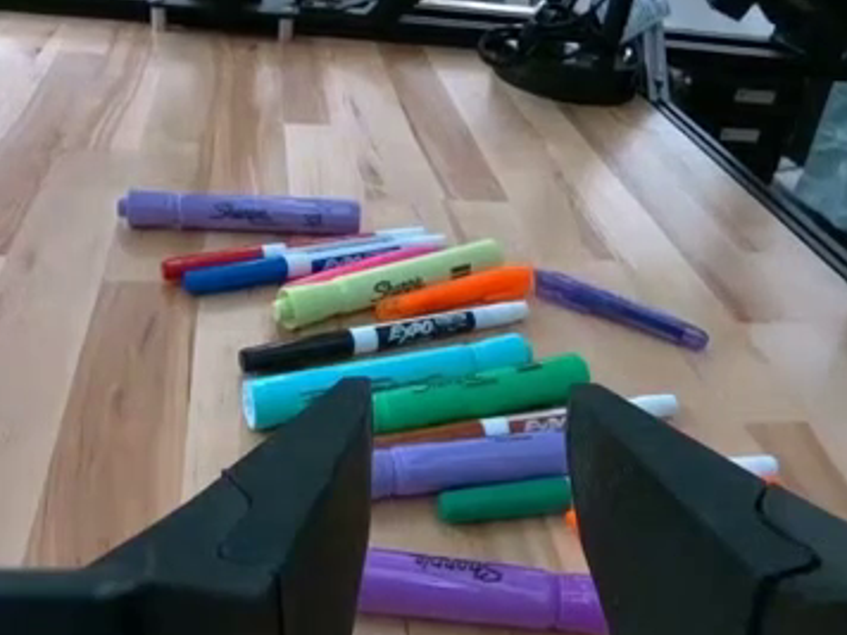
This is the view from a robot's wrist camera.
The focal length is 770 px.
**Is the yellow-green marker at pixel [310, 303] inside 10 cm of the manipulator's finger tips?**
no

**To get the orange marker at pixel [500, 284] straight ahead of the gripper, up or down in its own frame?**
In the gripper frame, the vertical direction toward the orange marker at pixel [500, 284] is down.

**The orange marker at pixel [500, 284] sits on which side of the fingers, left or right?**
Confirmed: right.

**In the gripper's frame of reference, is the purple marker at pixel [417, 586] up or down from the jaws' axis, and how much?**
The up/down offset of the purple marker at pixel [417, 586] from the tool axis, in the gripper's frame, is 0.107 m down.

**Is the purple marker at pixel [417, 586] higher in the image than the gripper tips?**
No.

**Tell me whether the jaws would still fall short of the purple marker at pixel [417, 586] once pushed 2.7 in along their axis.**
yes

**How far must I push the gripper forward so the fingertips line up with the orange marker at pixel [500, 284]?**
The orange marker at pixel [500, 284]: 0.264 m.

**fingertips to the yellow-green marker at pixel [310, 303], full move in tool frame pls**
Shift 0.057 m left, 0.068 m down and 0.225 m forward.

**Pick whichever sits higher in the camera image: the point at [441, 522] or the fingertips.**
In the camera image, the fingertips appear higher than the point at [441, 522].

